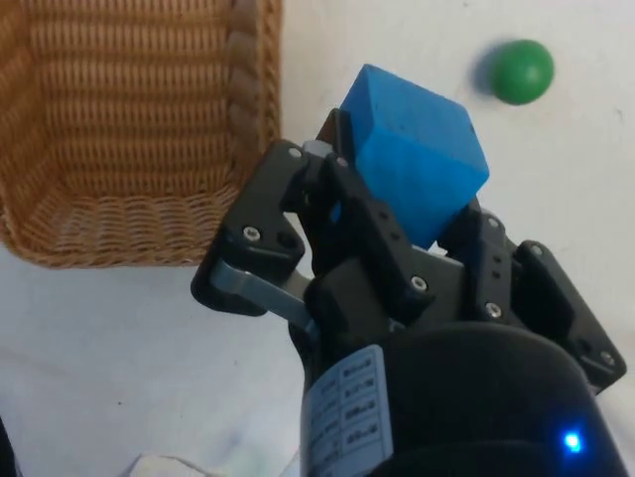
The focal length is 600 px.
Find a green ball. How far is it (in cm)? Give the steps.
Location: (520, 71)
Endpoints: (521, 40), (521, 104)
Span in pixels = 104 - 40 = 64 px
Actual span: about 4.2 cm
Distance = focal length * actual span / span in pixels = 600 * 4.2 / 64 = 39.4 cm
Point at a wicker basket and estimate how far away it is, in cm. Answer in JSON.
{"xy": [129, 219], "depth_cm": 45.4}
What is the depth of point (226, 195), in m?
0.462
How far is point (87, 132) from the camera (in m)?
0.427
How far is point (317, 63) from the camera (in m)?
0.426
